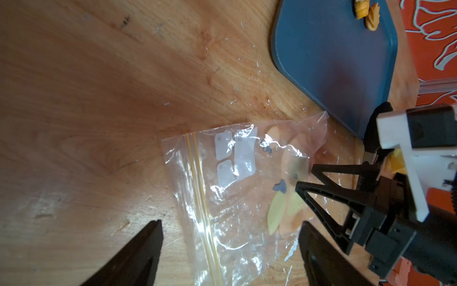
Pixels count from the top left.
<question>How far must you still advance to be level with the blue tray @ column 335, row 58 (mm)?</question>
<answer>218 mm.</answer>
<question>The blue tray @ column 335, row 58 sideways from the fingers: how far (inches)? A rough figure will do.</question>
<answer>Right by 7 in.</answer>
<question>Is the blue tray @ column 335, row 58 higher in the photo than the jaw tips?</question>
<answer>Yes.</answer>
